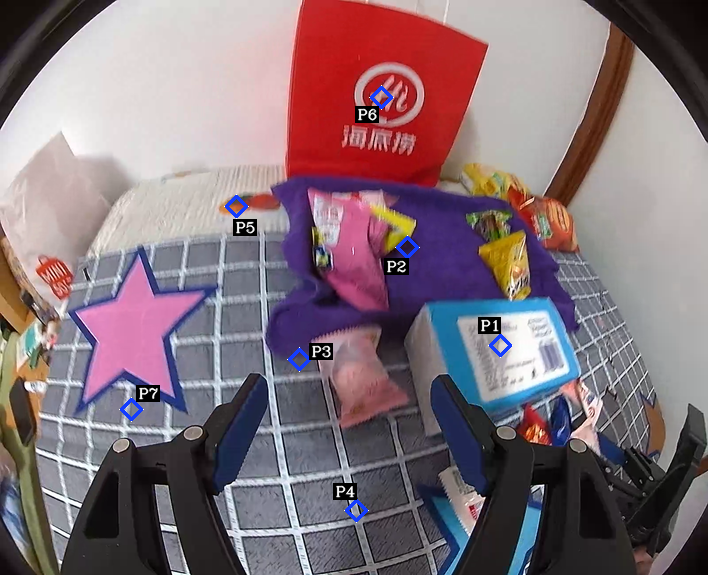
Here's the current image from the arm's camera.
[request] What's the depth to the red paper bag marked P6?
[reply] From the viewpoint of this photo, the red paper bag marked P6 is 24.5 centimetres away.
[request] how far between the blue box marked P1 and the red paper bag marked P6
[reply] Going straight from the blue box marked P1 to the red paper bag marked P6 covers 28.9 centimetres.
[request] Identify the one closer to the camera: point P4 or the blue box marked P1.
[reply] Of point P4 and the blue box marked P1, the lower depth value goes to point P4.
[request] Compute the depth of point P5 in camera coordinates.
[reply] Point P5 lies at roughly 31.4 centimetres from the camera.
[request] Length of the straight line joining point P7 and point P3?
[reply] Point P3 lies at a distance from point P7 of about 15.2 centimetres.
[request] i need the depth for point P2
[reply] Point P2 has a depth from the camera of 30.6 centimetres.
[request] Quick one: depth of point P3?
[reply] The distance from the camera to point P3 is 21.0 centimetres.
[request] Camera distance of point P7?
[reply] Point P7 lies at roughly 15.3 centimetres from the camera.
